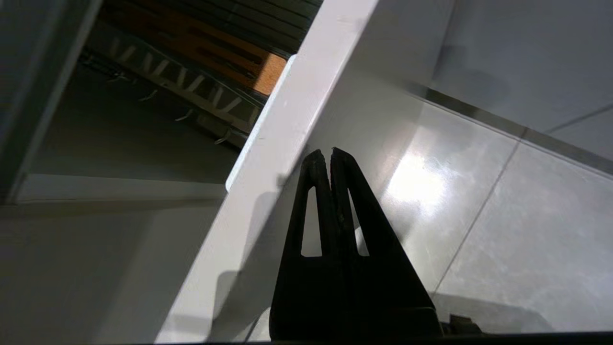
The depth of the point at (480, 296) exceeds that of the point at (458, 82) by 16.5 cm.
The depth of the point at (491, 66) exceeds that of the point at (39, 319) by 26.6 cm.
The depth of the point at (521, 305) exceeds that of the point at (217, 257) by 59.0 cm.
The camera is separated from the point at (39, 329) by 22.9 cm.
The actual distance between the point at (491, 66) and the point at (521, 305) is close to 57.9 cm.
